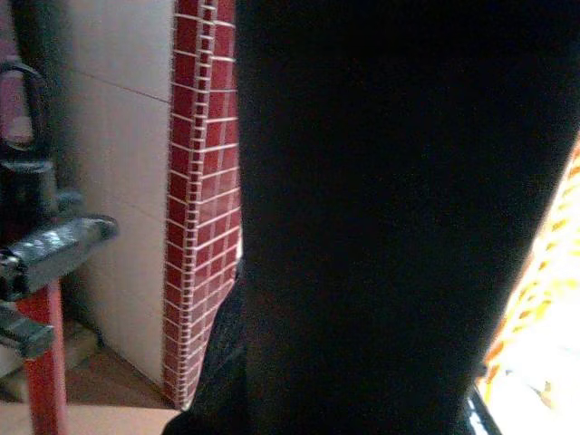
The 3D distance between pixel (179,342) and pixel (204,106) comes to 511 mm.
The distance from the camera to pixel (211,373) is 68 mm.
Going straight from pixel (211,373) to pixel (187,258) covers 650 mm.
